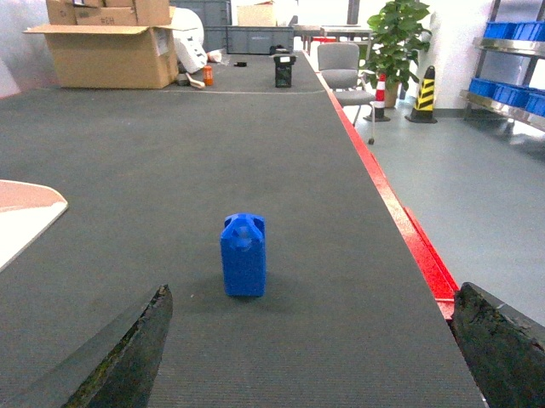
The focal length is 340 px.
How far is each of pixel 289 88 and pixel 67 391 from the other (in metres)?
1.564

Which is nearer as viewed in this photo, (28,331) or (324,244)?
(28,331)

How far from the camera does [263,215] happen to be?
0.563 m

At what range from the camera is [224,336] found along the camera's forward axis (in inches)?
13.64

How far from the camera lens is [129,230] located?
1.705 feet

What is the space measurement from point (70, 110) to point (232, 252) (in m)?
1.108

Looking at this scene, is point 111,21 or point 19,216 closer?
point 19,216

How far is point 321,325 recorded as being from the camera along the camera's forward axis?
0.358m

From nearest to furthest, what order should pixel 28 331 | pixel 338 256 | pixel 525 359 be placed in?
pixel 525 359 → pixel 28 331 → pixel 338 256

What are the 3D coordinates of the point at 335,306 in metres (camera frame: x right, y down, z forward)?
(0.066, 0.108, 0.381)

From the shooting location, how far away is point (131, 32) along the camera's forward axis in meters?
1.274

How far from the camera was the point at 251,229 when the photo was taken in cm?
35.7

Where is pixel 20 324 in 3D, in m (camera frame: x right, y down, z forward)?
(-0.270, 0.120, 0.360)

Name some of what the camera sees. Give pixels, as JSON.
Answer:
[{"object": "steel shelf", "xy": [513, 112]}]

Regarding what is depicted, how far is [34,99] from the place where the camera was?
1298 millimetres

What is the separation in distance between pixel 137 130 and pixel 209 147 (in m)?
0.264

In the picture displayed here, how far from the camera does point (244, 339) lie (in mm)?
343

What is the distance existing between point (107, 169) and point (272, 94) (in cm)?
84.6
